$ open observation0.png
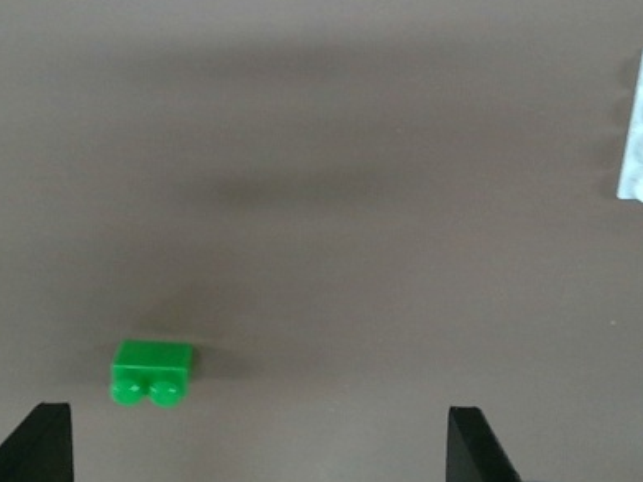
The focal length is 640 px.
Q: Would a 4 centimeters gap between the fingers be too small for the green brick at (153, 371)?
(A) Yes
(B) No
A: (A)
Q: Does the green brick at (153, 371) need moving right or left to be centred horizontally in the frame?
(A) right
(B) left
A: (A)
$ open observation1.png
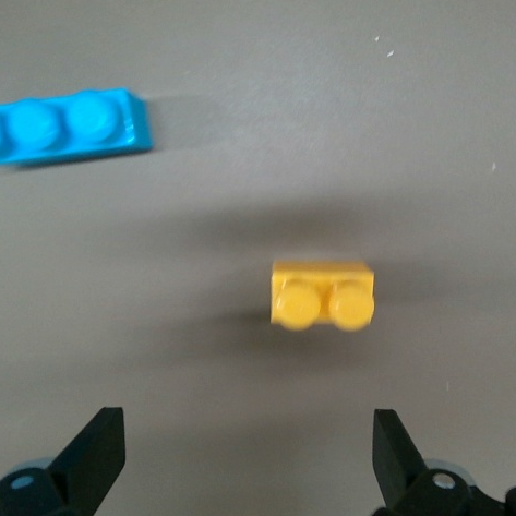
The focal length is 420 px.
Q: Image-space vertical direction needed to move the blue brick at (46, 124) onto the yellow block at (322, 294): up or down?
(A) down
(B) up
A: (A)
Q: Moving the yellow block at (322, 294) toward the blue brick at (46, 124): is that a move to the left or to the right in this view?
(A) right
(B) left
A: (B)
